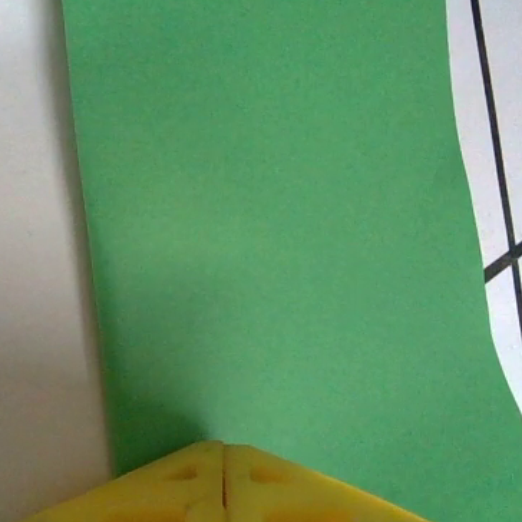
Aligning the claw with the green sheet seen at (284, 235) in the end effector's frame takes 0.5 inches right and 1.3 inches up.
The approach-axis offset between the TCP and the green sheet seen at (284, 235) is 1.0 inches.
